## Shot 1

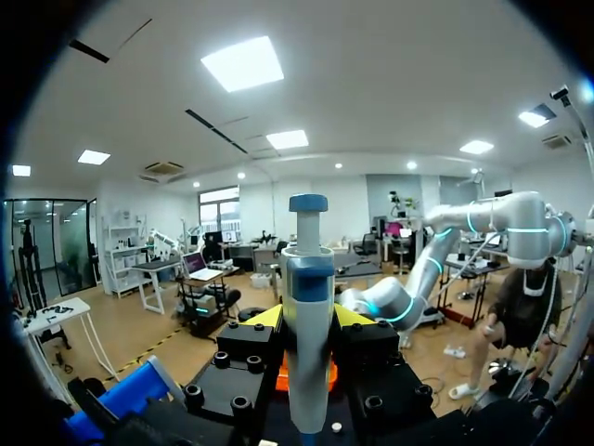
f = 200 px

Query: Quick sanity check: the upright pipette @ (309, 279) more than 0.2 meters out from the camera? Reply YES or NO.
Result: NO
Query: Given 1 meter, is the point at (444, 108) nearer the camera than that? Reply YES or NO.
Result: NO
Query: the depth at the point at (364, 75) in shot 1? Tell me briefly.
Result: 1.41 meters or so.
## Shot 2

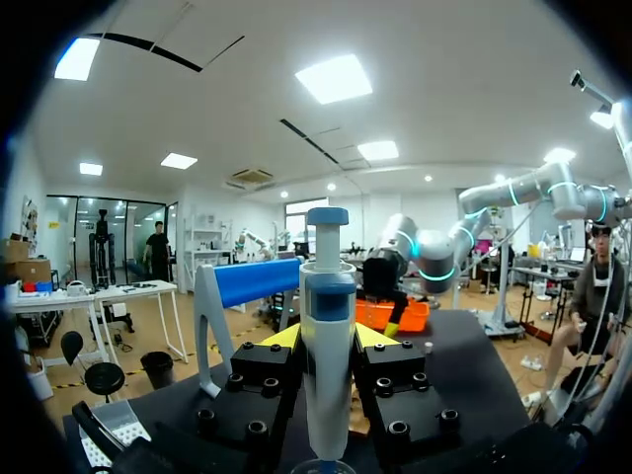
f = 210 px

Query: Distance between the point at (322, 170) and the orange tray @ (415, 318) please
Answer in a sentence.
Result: It comes to 4.03 meters.
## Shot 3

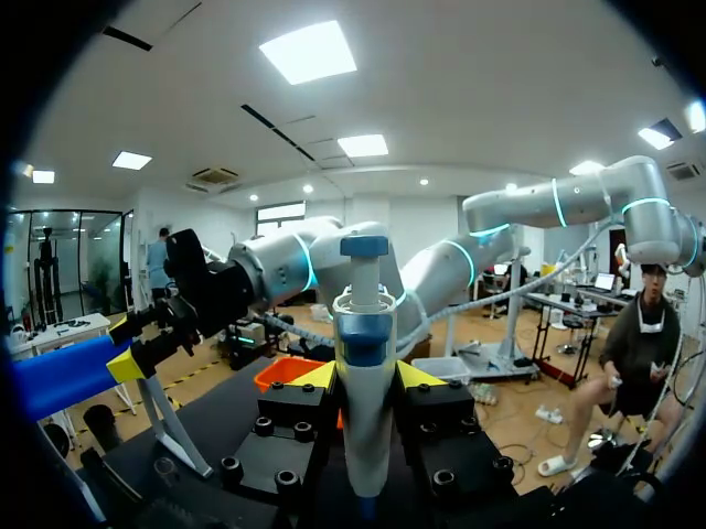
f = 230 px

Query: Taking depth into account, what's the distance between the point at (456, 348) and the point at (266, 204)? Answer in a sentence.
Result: The distance is about 5.57 meters.
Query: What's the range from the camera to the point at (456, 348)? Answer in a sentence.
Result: The depth is 2.30 meters.
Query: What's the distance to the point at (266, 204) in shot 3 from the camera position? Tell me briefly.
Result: About 5.62 meters from the camera.
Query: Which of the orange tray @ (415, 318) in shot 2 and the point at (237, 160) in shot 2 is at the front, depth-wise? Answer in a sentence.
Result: Pretty sure it's the orange tray @ (415, 318) in shot 2.
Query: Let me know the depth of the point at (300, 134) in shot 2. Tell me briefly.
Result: Somewhere near 2.63 meters.
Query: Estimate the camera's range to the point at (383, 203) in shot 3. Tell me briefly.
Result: 5.17 meters or so.
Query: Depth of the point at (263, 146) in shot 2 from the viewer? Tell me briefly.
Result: Around 2.91 meters.
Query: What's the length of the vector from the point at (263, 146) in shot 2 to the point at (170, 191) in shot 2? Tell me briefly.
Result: ~3.33 meters
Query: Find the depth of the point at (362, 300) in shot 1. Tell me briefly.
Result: Approximately 0.53 meters.
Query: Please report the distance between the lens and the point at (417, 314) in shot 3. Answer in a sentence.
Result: It's about 0.27 meters away.
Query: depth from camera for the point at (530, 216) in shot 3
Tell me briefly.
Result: 0.38 meters from the camera.
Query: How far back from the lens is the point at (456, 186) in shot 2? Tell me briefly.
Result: Estimated at 4.53 meters.
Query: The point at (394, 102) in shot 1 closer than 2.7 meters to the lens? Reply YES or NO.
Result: YES
